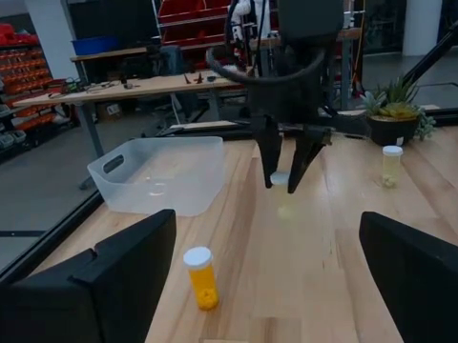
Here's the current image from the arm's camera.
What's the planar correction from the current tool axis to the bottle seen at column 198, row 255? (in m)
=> It's 0.055m to the left and 0.114m down in the gripper's frame.
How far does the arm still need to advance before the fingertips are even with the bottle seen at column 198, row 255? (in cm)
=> 14.7cm.
